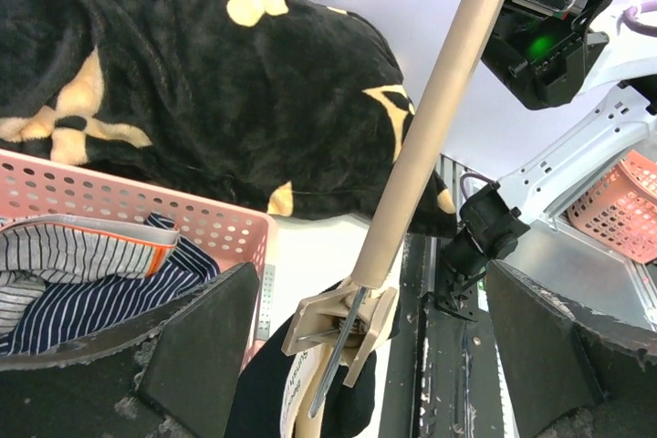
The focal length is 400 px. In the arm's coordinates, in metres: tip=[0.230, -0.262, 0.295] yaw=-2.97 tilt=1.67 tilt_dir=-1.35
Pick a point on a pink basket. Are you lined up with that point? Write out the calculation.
Pink basket: pixel (120, 201)
Going straight down, the gripper lands at: (371, 269)
Gap right in the picture ~ -0.175 m
Gap up in the picture ~ 0.194 m
Picture right, in the arm's axes = (cos(yaw), sin(yaw)) = (cos(-2.97), sin(-2.97)) = (-0.985, -0.171)
Picture up, in the arm's axes = (-sin(yaw), cos(yaw)) = (0.171, -0.985)
Move = gap right * picture right + gap up * picture up = -0.175 * (-0.985, -0.171) + 0.194 * (0.171, -0.985) = (0.206, -0.161) m
New position = tip + move = (0.230, -0.262) + (0.206, -0.161) = (0.436, -0.423) m
Distance to move = sqrt(0.206**2 + (-0.161)**2) = 0.261 m
Lined up (within 0.02 m)? 0.261 >= 0.02, so no
